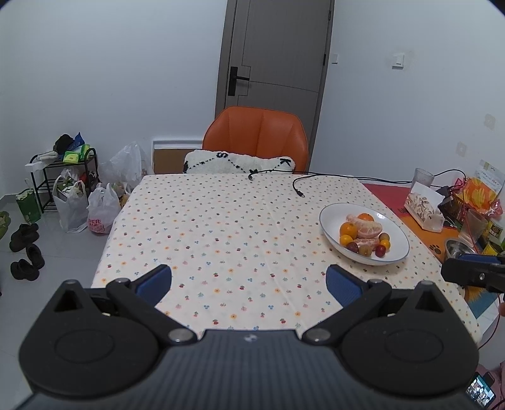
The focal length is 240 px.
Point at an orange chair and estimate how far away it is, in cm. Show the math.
Pixel: (256, 139)
Edges: (211, 123), (308, 145)
Span in the image = √((308 − 211)² + (145 − 123)²) = 99 px
Real span ≈ 44.8 cm
Distance from the camera = focal length × real span / span in the image = 240 × 44.8 / 99 = 108.6 cm
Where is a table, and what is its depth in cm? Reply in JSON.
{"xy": [221, 227], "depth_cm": 46.2}
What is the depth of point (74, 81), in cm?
124.8
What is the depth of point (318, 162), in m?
1.943
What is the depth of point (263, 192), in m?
0.616
